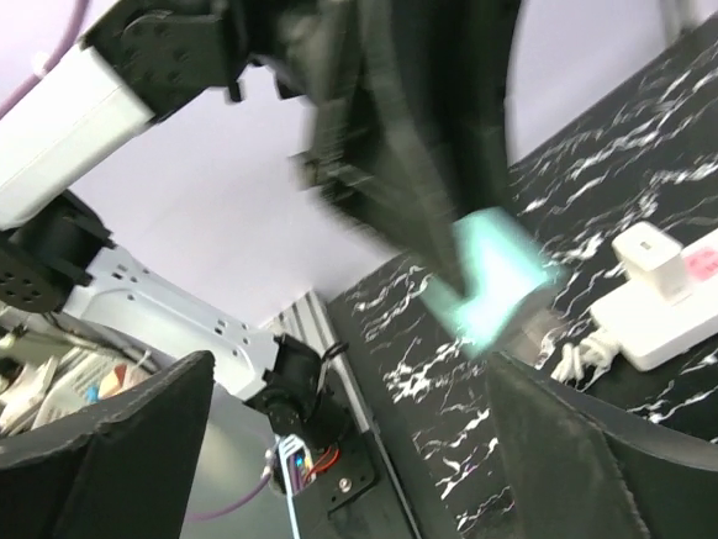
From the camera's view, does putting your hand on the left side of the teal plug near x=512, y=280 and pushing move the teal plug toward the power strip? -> Yes
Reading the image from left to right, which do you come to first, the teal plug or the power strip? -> The teal plug
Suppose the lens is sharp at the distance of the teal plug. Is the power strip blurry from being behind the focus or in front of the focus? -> Behind the focus
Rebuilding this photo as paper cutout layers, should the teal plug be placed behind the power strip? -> No
